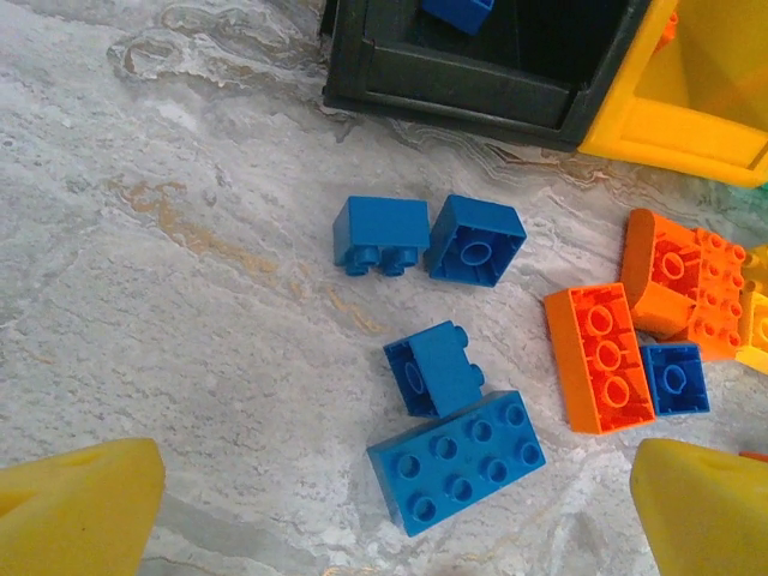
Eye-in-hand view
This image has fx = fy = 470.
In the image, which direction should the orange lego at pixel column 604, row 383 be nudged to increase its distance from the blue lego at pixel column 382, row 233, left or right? Right
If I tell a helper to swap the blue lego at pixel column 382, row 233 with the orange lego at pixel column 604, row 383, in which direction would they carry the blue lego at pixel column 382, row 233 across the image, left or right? Right
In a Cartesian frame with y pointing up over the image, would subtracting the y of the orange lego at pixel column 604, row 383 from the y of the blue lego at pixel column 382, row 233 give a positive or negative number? Positive
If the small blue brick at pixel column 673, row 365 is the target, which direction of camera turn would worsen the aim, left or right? Left
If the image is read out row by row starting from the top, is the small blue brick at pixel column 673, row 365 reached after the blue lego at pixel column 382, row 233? Yes
